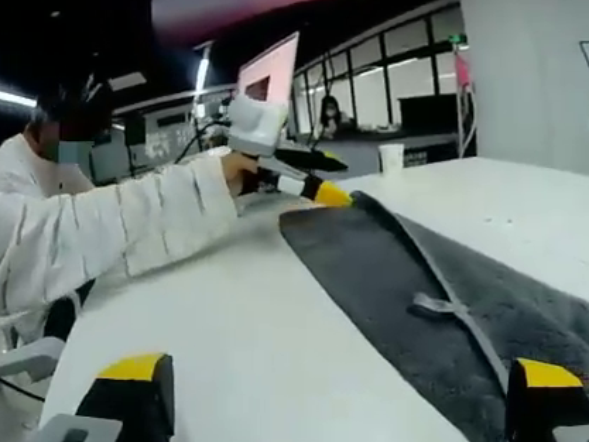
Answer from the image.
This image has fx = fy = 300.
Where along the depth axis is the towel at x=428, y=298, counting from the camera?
21.9 cm.

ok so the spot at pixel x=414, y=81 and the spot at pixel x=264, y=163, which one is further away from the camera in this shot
The spot at pixel x=414, y=81.

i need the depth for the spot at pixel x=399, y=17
328.5 cm.

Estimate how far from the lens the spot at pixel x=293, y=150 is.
44.4 cm.

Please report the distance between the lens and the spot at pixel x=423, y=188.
62.7 cm.

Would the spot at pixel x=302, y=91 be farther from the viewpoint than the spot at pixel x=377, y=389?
Yes.

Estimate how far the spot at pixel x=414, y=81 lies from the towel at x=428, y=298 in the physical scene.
432.6 cm.

